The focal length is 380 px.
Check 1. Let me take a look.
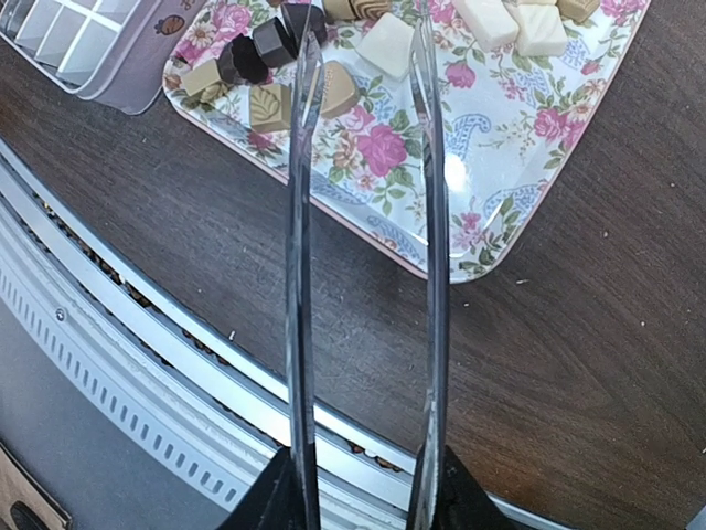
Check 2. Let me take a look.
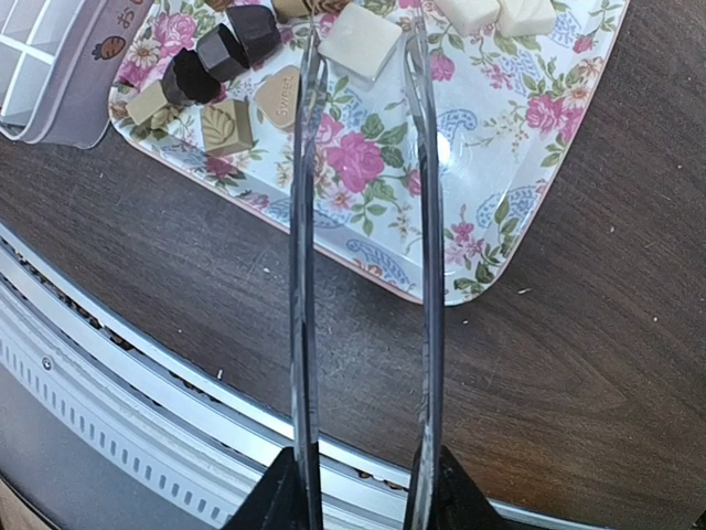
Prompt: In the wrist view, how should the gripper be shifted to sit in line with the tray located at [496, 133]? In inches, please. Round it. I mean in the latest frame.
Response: 2 inches to the right and 3 inches up.

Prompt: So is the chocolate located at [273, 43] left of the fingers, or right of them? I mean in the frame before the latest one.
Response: Should be left.

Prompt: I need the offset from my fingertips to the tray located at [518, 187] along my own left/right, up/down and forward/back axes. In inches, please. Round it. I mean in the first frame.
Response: Head 3 inches to the right, 2 inches up and 4 inches forward.

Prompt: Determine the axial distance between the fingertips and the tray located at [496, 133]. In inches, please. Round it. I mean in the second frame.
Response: About 4 inches along the axis.

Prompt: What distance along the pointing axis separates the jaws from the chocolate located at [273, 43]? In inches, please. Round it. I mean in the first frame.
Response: 5 inches in the pointing direction.

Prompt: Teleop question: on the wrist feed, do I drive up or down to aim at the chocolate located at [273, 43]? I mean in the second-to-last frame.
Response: It has to go up to point at the chocolate located at [273, 43].

